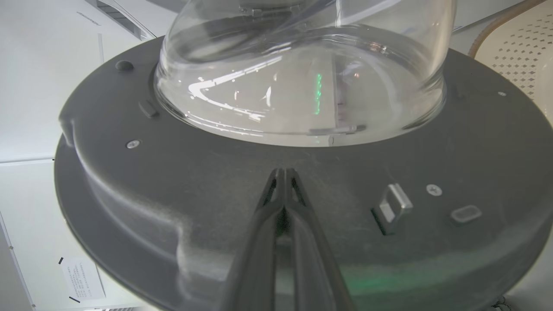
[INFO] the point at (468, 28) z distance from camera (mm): 326
